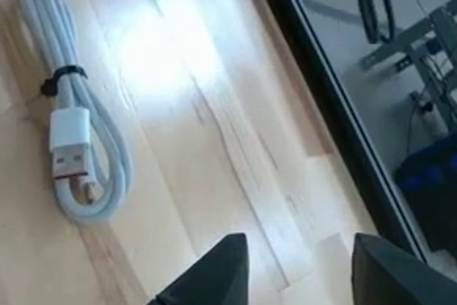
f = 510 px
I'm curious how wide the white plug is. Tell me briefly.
The white plug: about 0.016 meters.

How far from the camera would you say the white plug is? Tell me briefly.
That's 0.187 meters.

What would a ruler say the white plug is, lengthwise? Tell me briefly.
Somewhere around 0.026 meters.

